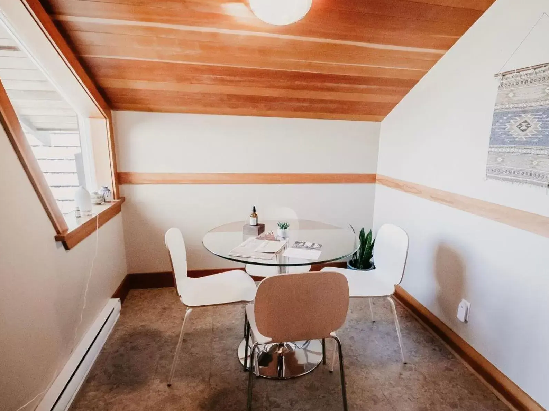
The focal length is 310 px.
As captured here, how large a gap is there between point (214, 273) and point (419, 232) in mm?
1961

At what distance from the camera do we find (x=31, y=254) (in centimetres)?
154

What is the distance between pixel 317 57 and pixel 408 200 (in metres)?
1.38

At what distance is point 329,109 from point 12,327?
2.52m

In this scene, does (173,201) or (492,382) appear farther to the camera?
(173,201)

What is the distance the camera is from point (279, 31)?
6.24ft

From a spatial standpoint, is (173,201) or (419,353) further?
(173,201)

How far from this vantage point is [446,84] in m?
2.10

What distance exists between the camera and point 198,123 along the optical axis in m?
2.85

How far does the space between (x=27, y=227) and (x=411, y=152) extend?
8.38 feet

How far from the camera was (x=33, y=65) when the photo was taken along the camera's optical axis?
2021 mm

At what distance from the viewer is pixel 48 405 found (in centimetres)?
152

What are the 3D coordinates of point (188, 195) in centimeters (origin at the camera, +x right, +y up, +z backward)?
(-78, 9, -298)

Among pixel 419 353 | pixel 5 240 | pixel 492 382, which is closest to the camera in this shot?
pixel 5 240

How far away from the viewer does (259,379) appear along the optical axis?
1847mm

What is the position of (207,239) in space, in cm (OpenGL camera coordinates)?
(-43, -22, -207)

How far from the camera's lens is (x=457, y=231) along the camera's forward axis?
2024 millimetres

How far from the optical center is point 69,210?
94.6 inches

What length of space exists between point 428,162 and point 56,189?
2723mm

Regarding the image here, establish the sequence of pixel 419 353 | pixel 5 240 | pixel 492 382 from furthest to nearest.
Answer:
1. pixel 419 353
2. pixel 492 382
3. pixel 5 240

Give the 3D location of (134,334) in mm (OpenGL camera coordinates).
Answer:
(-987, -929, -2324)

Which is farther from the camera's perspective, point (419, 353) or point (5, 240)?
point (419, 353)

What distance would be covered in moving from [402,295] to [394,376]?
1.01 metres
